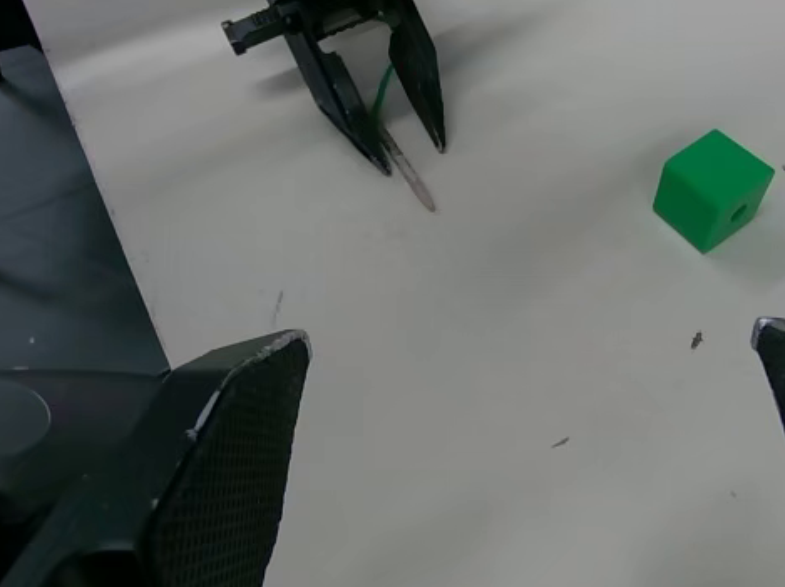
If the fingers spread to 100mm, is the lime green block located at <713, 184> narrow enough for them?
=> Yes.
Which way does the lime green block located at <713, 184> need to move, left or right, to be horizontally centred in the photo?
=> Left.
